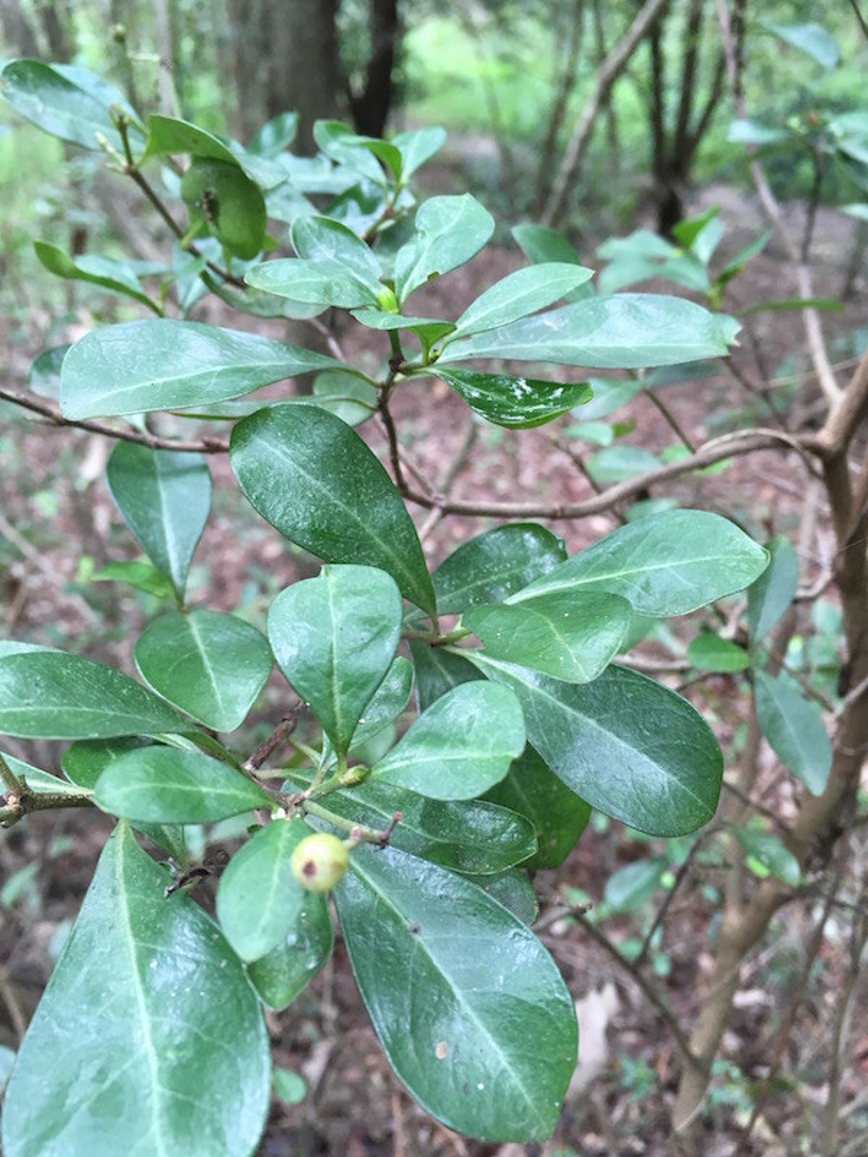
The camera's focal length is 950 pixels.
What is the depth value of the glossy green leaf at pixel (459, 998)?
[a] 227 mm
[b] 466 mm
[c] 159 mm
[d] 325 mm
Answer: [a]
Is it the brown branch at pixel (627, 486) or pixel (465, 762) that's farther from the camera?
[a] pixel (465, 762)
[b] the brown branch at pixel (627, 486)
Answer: [b]
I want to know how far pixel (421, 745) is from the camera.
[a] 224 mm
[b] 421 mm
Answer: [a]
